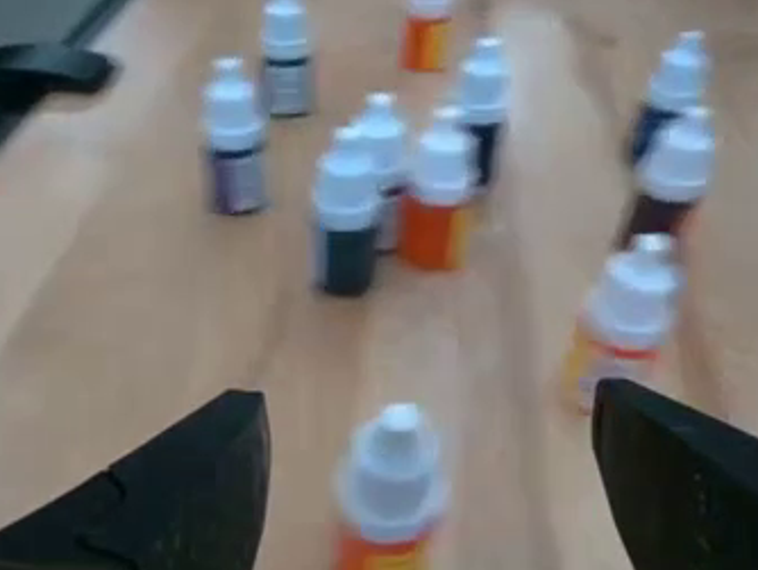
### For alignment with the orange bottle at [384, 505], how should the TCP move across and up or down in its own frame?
left by 0.7 cm and down by 2.4 cm

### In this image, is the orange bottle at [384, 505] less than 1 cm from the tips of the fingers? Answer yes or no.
no

